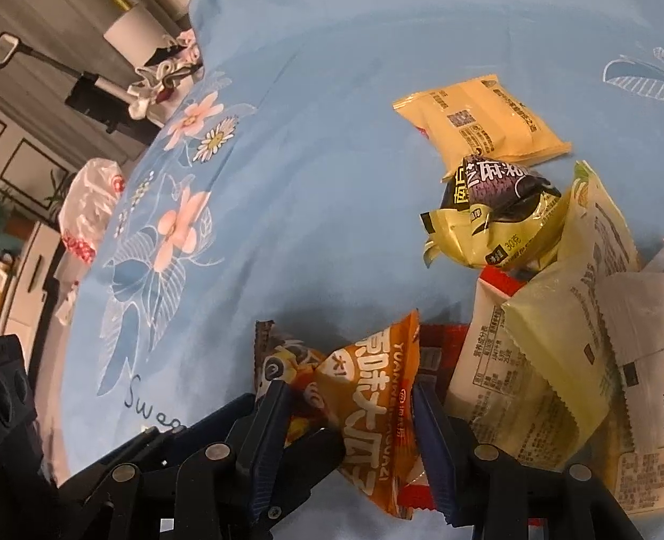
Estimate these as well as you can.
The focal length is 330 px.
How far away does the spot at <243, 71> sit from the point where this was shot?
1. 9.8 inches 2. 15.9 inches
-> 2. 15.9 inches
Which one's nearer, the spot at <95, 236> or the spot at <341, 151>?
1. the spot at <95, 236> 2. the spot at <341, 151>
-> 2. the spot at <341, 151>
From this vantage point, how far off is the spot at <95, 285>?
1. 7.8 inches 2. 13.1 inches 3. 21.9 inches 4. 36.6 inches
-> 2. 13.1 inches
How much larger is the depth of the spot at <564, 162> than that of the spot at <425, 343>?
1. 0.5 inches 2. 1.0 inches
-> 2. 1.0 inches
Would you say the spot at <273, 159> lies more than 20 inches from where the camera is?
1. Yes 2. No
-> 2. No
